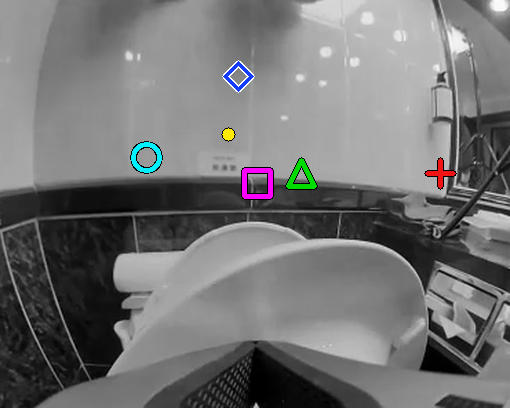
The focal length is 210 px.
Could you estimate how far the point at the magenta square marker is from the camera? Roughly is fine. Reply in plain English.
It's about 17 inches away.

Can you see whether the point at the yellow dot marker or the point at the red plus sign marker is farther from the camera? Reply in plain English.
I'd go with the point at the red plus sign marker.

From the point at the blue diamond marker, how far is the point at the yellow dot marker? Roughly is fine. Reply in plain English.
Approximately 5 inches.

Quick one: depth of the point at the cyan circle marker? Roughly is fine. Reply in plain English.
Maybe 15 inches.

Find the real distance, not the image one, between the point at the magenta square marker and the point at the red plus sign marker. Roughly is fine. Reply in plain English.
25 inches or so.

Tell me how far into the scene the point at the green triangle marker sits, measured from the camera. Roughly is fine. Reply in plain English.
Looks like 18 inches.

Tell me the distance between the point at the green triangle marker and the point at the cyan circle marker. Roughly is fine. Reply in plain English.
Roughly 12 inches.

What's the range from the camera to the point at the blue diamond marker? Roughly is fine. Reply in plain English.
It's 16 inches away.

